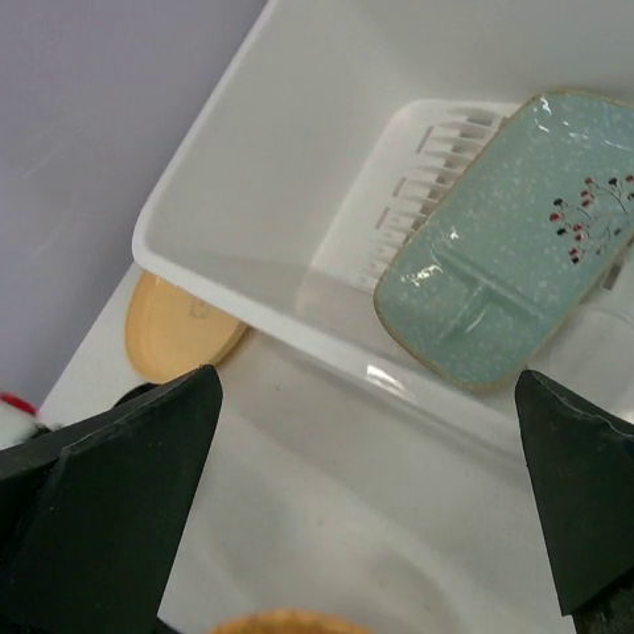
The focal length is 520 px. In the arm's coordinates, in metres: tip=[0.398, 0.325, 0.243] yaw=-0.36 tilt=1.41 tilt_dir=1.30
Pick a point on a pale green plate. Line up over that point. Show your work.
Pale green plate: pixel (527, 230)
Spot straight below the gripper: (440, 428)
Error right in the image ≈ 0.018 m
Error up in the image ≈ 0.173 m
Image right, in the arm's axes = (cos(yaw), sin(yaw)) = (cos(-0.36), sin(-0.36)) = (0.936, -0.352)
Image up, in the arm's axes = (-sin(yaw), cos(yaw)) = (0.352, 0.936)
Move = error right · image right + error up · image up = 0.018 · (0.936, -0.352) + 0.173 · (0.352, 0.936) = (0.078, 0.156) m
Target = tip + move = (0.398, 0.325) + (0.078, 0.156) = (0.476, 0.481) m
Distance to move = √(0.078² + 0.156²) = 0.174 m
Lined up to begin with (within 0.02 m)? 0.174 ≥ 0.02, so no
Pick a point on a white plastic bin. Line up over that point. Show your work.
White plastic bin: pixel (349, 111)
Spot straight below the gripper: (440, 428)
Error right in the image ≈ -0.107 m
Error up in the image ≈ 0.320 m
Image right, in the arm's axes = (cos(yaw), sin(yaw)) = (cos(-0.36), sin(-0.36)) = (0.936, -0.352)
Image up, in the arm's axes = (-sin(yaw), cos(yaw)) = (0.352, 0.936)
Move = error right · image right + error up · image up = -0.107 · (0.936, -0.352) + 0.320 · (0.352, 0.936) = (0.012, 0.337) m
Target = tip + move = (0.398, 0.325) + (0.012, 0.337) = (0.410, 0.662) m
Distance to move = √(0.012² + 0.337²) = 0.337 m
Lined up to begin with (within 0.02 m)? 0.337 ≥ 0.02, so no
